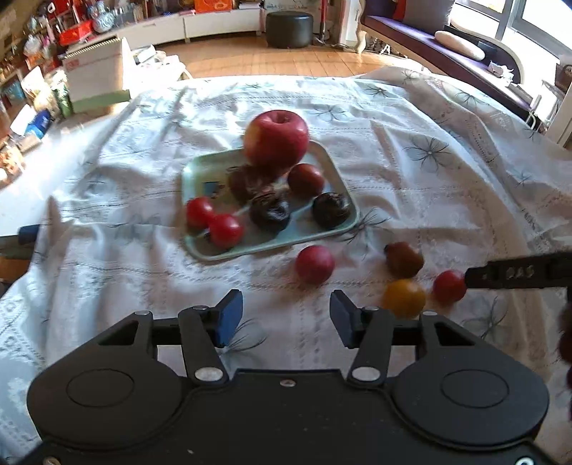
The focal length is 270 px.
- Find the big apple and give the pixel.
= x=276, y=138
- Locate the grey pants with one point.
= Can't see any grey pants
- Calculate the distance from the spot at x=240, y=45 to the pale green tray at x=200, y=172. Answer in m. Leave out the unit.
= 2.141
